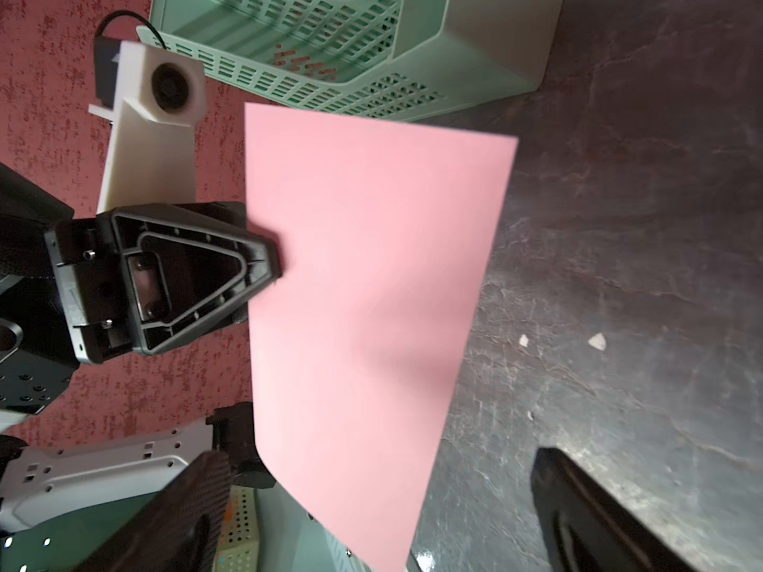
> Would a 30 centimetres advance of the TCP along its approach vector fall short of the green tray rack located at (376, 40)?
yes
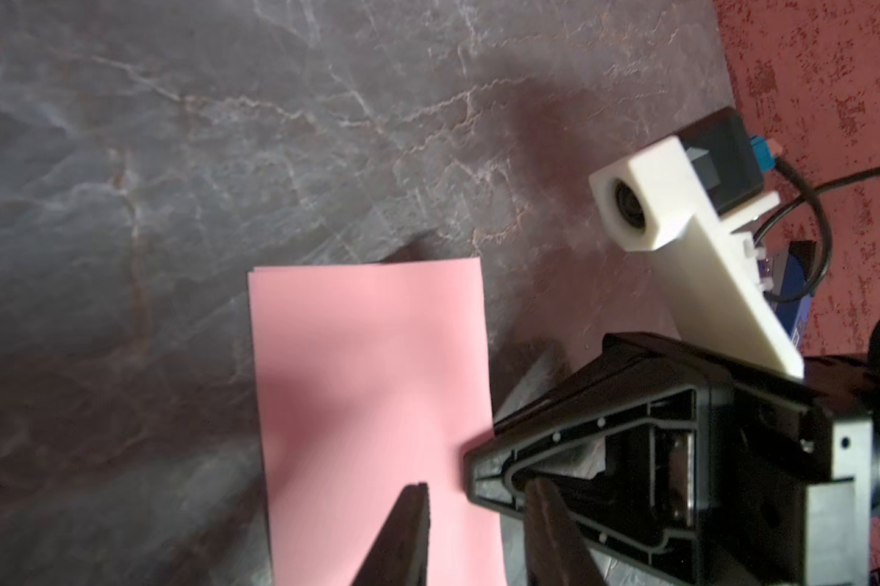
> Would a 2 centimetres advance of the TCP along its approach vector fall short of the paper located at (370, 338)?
yes
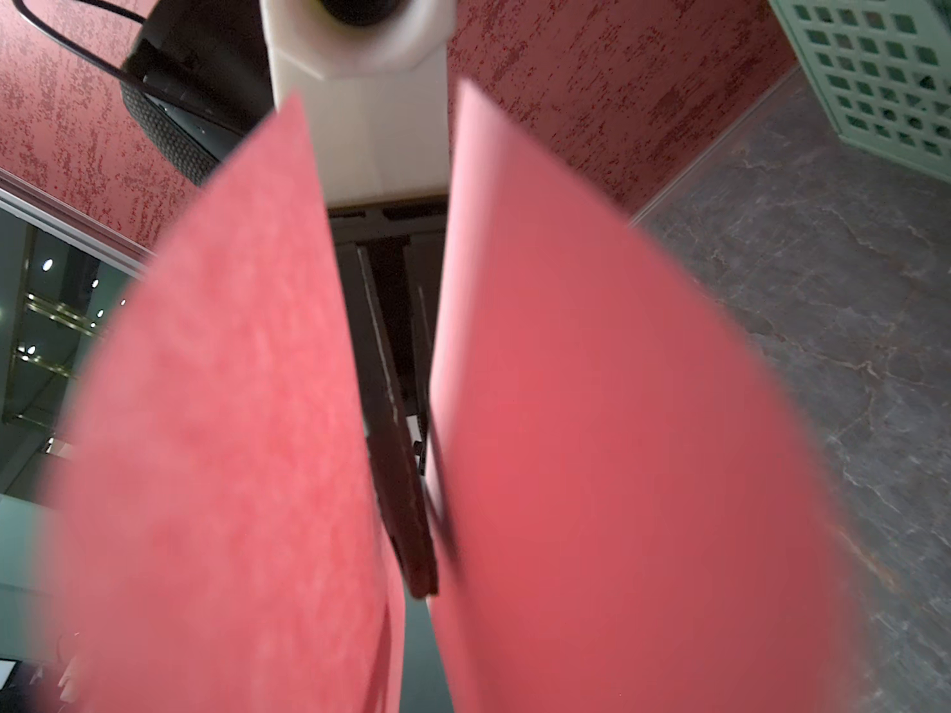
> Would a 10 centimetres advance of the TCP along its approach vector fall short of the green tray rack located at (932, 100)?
yes
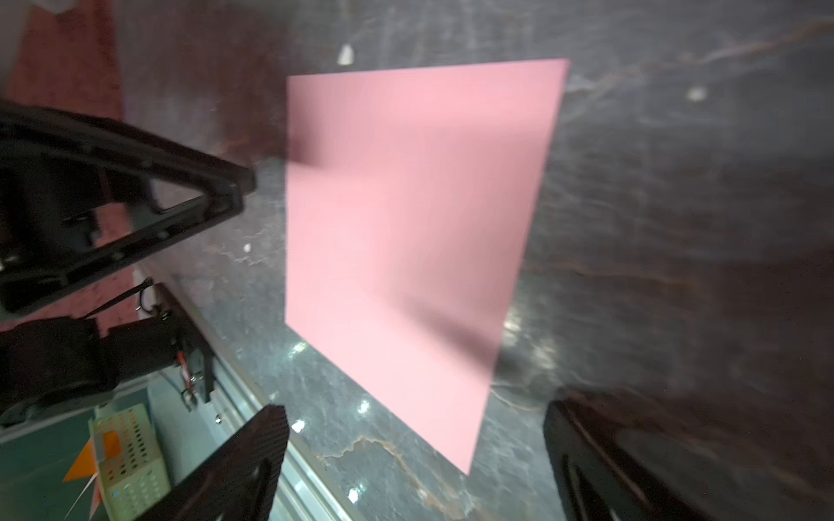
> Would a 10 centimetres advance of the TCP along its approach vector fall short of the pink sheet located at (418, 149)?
no
